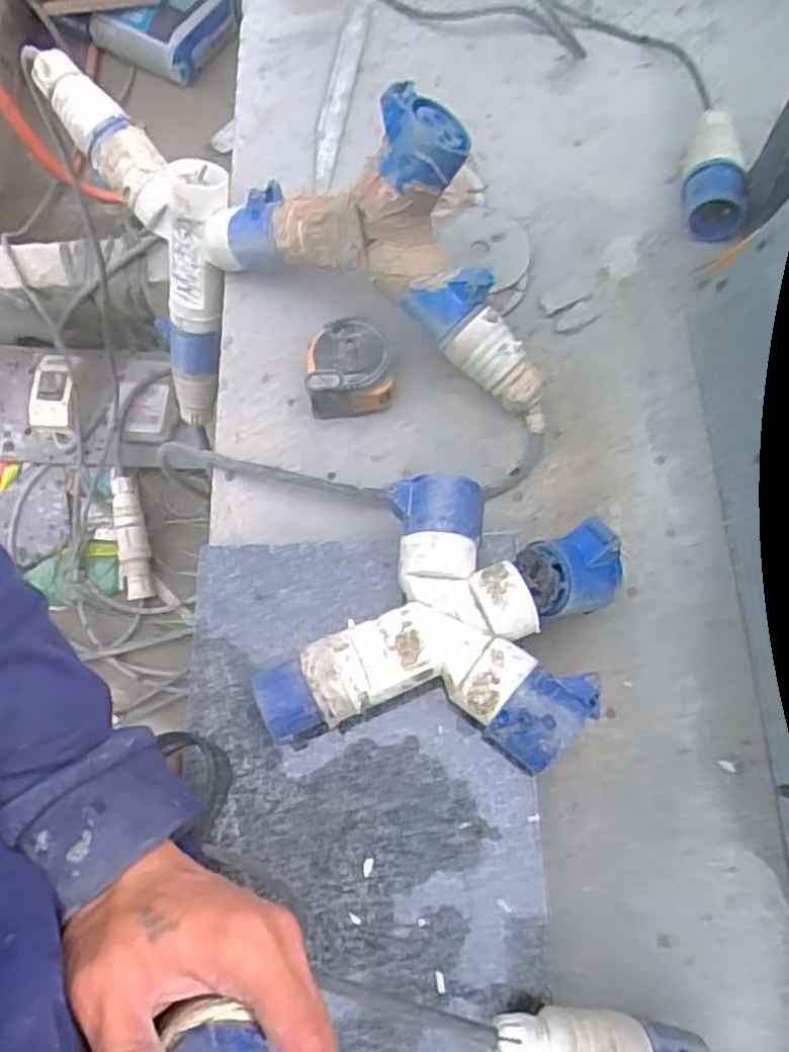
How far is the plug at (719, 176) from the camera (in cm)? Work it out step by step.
Endpoints: (714, 109), (714, 243)
Real span: about 11.0 cm
Span in the image = 243 - 109 = 134 px
Focal length: about 740 px
Distance = focal length * real span / span in the image = 740 * 11.0 / 134 = 60.7 cm
